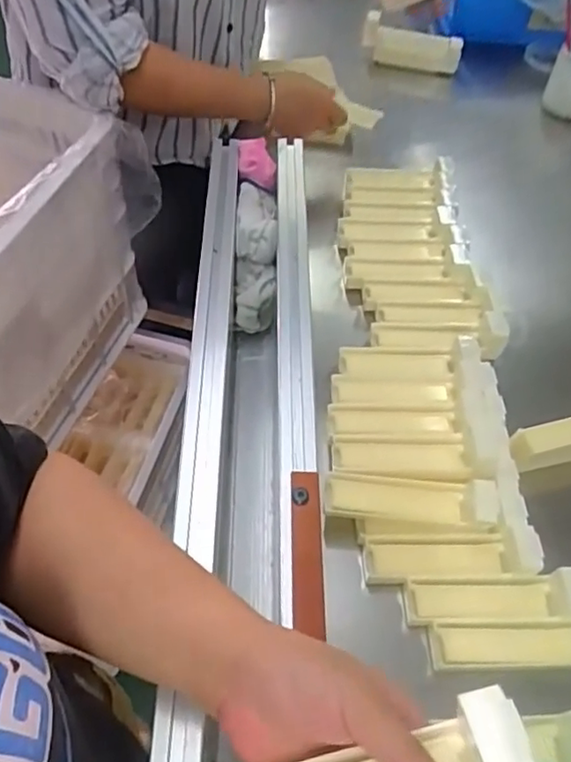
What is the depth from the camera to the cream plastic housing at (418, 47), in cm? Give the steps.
Edges: (373, 44), (460, 58)
Real span across the line of sight ≈ 15.0 cm
Span in the image = √((460 − 373)² + (58 − 44)²) = 88 px
Focal length ≈ 600 px
Distance = focal length × real span / span in the image = 600 × 15.0 / 88 = 102.3 cm
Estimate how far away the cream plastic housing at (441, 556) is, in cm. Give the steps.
Edges: (362, 565), (542, 555)
Real span across the line of sight ≈ 15.2 cm
Span in the image = √((542 − 362)² + (565 − 555)²) = 180 px
Distance = focal length × real span / span in the image = 600 × 15.2 / 180 = 50.7 cm
